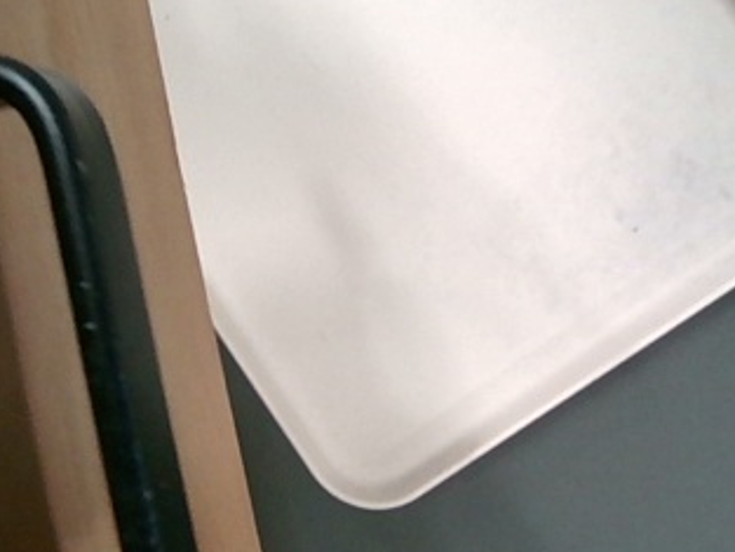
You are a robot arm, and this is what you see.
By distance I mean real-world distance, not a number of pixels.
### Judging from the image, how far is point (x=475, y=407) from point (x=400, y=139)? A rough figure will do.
approximately 0.12 m

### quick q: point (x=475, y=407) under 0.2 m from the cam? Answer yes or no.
no

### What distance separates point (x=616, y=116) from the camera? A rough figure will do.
approximately 0.37 m

